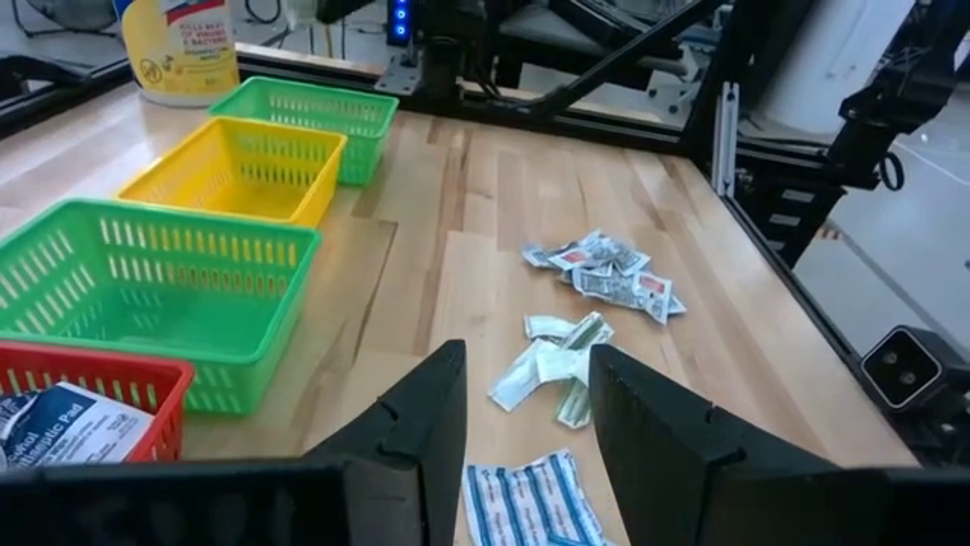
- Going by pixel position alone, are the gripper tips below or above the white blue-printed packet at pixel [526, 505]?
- Above.
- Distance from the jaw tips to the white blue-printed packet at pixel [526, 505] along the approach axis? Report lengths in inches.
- 3.7 in.
